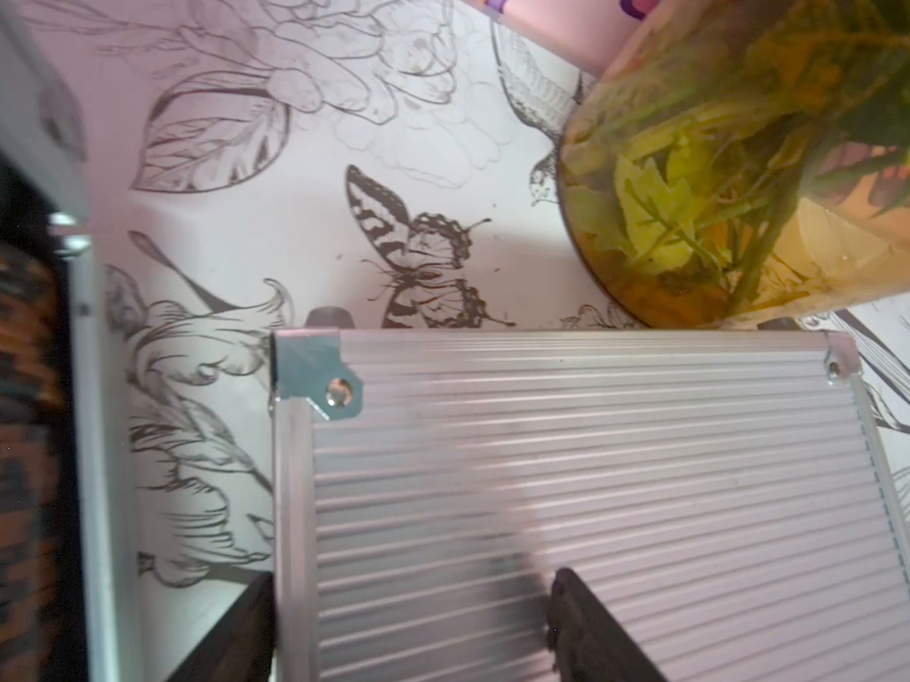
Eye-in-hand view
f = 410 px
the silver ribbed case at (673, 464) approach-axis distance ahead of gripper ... 31 millimeters
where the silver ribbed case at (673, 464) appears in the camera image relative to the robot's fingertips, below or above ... above
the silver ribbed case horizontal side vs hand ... right
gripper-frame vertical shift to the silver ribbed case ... up by 11 millimeters
